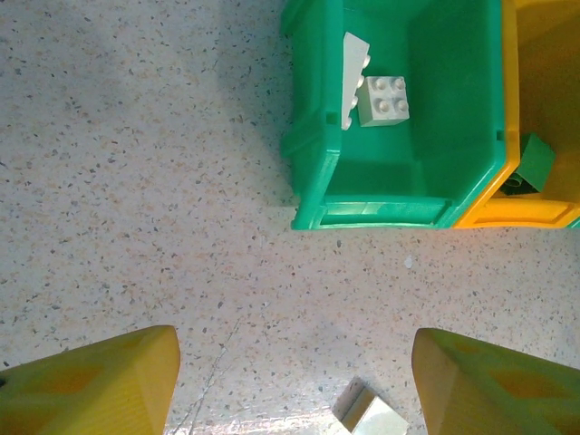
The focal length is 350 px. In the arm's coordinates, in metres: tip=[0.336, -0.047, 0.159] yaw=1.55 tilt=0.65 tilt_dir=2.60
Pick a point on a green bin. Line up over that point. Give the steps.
Green bin: pixel (308, 172)
Spot straight below the gripper: (216, 285)
Gap right in the image ≈ 0.047 m
Gap up in the image ≈ 0.069 m
Image right, in the arm's axes = (cos(yaw), sin(yaw)) = (cos(1.55), sin(1.55)) = (0.021, 1.000)
Image up, in the arm's axes = (-sin(yaw), cos(yaw)) = (-1.000, 0.021)
Move = gap right × image right + gap up × image up = 0.047 × (0.021, 1.000) + 0.069 × (-1.000, 0.021) = (-0.068, 0.048) m
Goal = tip + move = (0.336, -0.047) + (-0.068, 0.048) = (0.268, 0.001) m
Distance to move = √((-0.068)² + 0.048²) = 0.083 m
Lined up before the move (within 0.02 m)? 0.083 ≥ 0.02, so no
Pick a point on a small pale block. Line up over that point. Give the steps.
Small pale block: pixel (367, 417)
Spot straight below the gripper: (216, 285)
Gap right in the image ≈ 0.104 m
Gap up in the image ≈ -0.095 m
Image right, in the arm's axes = (cos(yaw), sin(yaw)) = (cos(1.55), sin(1.55)) = (0.021, 1.000)
Image up, in the arm's axes = (-sin(yaw), cos(yaw)) = (-1.000, 0.021)
Move = gap right × image right + gap up × image up = 0.104 × (0.021, 1.000) + (-0.095) × (-1.000, 0.021) = (0.097, 0.102) m
Goal = tip + move = (0.336, -0.047) + (0.097, 0.102) = (0.433, 0.055) m
Distance to move = √(0.097² + 0.102²) = 0.141 m
Lined up before the move (within 0.02 m)? 0.141 ≥ 0.02, so no
